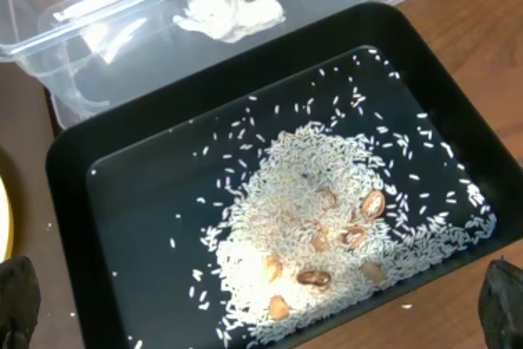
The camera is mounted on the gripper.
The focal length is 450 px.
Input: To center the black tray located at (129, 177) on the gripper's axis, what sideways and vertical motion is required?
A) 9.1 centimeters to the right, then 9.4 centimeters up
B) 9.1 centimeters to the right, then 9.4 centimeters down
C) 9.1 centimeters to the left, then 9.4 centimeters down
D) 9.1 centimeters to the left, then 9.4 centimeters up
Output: C) 9.1 centimeters to the left, then 9.4 centimeters down
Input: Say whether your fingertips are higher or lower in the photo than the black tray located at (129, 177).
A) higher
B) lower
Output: B) lower
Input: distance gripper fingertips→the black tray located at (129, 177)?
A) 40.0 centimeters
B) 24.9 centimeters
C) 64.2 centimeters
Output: B) 24.9 centimeters
